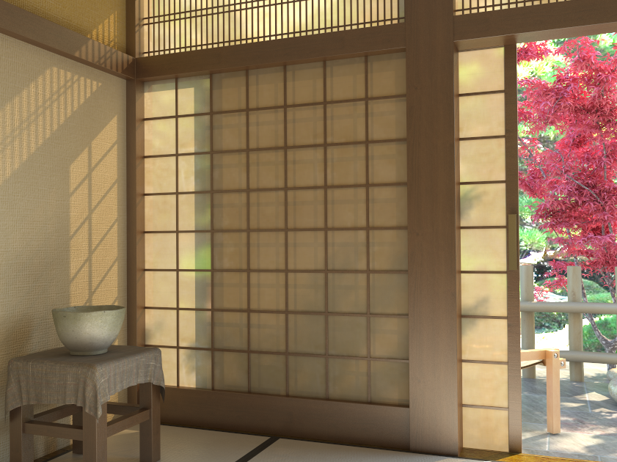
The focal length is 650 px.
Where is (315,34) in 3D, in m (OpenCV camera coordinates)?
(0.04, -1.15, 3.80)

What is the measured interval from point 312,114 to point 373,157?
1.53 feet

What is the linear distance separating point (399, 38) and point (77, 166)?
6.55 feet

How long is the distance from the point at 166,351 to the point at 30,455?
1.20 metres

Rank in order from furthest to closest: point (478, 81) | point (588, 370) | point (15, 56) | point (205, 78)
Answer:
point (588, 370)
point (205, 78)
point (478, 81)
point (15, 56)

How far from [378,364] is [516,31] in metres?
1.96

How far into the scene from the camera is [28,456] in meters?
3.14

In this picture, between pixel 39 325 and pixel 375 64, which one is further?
pixel 375 64

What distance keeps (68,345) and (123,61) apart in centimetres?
189

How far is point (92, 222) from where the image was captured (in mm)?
3927

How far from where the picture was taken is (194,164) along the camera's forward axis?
13.7 ft

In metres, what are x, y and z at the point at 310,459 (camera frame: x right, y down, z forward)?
(0.01, 1.20, 3.42)

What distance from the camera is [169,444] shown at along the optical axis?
3.68m

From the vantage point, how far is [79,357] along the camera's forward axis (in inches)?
124

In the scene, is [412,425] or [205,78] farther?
[205,78]

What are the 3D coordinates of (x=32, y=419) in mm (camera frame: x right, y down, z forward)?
(-1354, 927, 3171)

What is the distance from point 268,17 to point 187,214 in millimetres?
1330

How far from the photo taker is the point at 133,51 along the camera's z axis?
4245 millimetres

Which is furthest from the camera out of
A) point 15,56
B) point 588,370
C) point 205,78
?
point 588,370

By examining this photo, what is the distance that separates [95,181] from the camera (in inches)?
156

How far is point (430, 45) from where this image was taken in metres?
3.56

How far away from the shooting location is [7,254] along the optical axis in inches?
130
